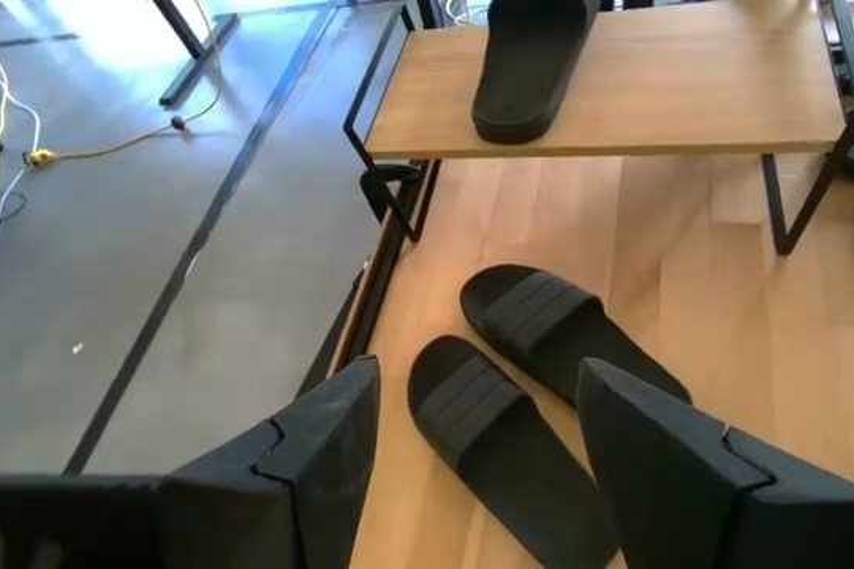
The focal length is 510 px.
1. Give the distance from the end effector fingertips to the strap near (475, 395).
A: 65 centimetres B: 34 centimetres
B
